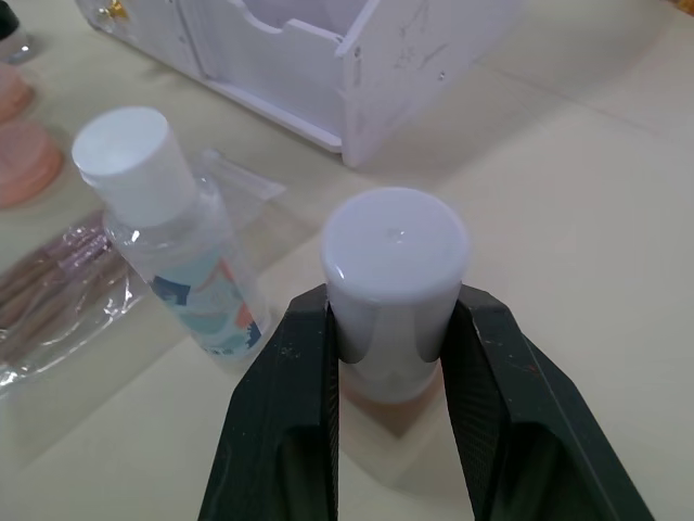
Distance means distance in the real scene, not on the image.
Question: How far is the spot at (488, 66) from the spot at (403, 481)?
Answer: 25.2 cm

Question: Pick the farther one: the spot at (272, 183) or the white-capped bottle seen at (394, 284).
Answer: the spot at (272, 183)

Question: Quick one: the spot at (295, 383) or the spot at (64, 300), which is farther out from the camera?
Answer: the spot at (64, 300)

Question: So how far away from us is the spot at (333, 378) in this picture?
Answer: 7.4 cm

